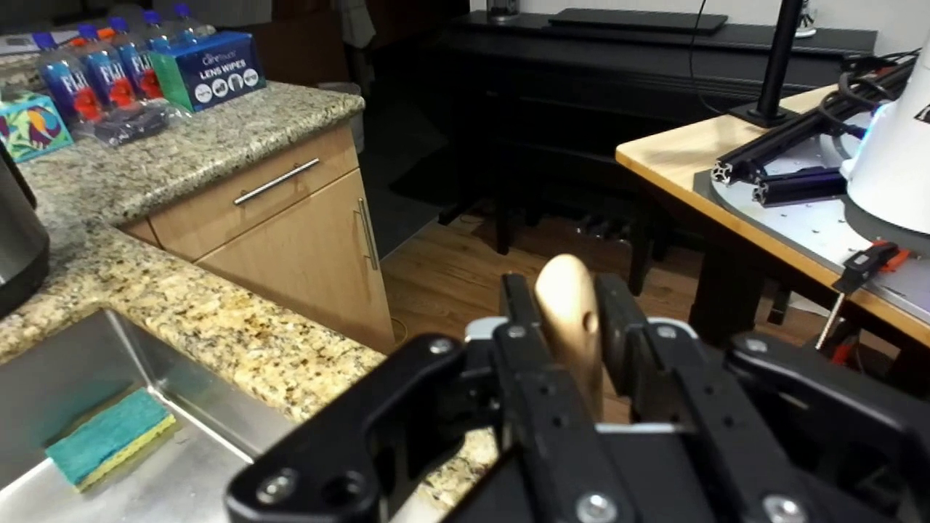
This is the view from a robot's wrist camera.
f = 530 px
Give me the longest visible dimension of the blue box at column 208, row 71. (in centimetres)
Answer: 20.3
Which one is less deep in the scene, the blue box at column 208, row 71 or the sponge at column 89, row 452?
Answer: sponge
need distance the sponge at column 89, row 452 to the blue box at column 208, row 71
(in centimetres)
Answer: 78.9
